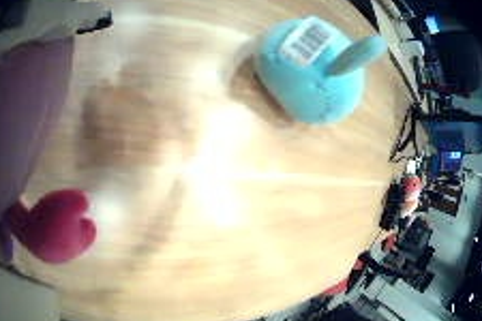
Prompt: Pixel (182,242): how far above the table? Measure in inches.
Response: 0.0 inches

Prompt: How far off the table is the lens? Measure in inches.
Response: 6.5 inches

